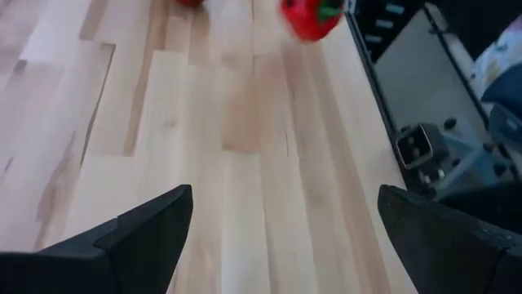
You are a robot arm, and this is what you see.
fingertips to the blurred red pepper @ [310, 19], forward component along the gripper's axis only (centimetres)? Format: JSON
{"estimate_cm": 23.6}
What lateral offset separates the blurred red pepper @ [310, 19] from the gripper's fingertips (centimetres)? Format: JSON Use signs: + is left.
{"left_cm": -4.3}
